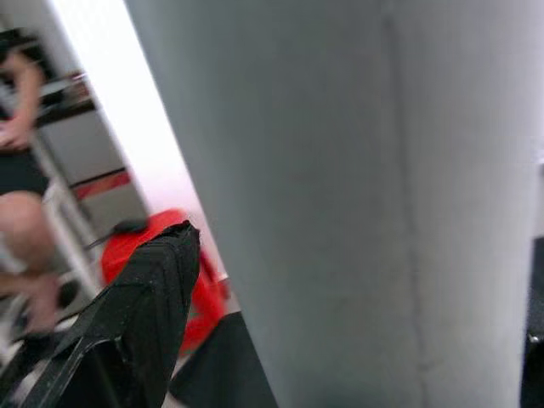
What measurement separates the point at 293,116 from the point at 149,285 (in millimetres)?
49

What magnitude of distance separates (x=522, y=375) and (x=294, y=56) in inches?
2.75

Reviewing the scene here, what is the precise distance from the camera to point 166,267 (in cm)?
7.8

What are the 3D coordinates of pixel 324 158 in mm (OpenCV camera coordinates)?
(6, -5, 43)

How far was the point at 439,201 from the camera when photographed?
47 millimetres

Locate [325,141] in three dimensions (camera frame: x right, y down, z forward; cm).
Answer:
(0.6, -0.7, 4.2)

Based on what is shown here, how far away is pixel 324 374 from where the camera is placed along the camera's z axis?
0.063 metres

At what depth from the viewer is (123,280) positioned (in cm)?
7.2

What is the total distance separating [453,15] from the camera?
4.0 cm

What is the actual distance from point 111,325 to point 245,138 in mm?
44

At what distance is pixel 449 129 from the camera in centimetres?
4.4

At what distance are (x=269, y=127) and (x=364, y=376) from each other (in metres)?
0.047

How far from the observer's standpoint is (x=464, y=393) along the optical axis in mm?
60

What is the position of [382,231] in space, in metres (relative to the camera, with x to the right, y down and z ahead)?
(0.015, 0.004, 0.047)

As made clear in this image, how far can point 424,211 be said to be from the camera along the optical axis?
0.047 metres

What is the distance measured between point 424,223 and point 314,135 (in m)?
0.020

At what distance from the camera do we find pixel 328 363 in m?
0.061
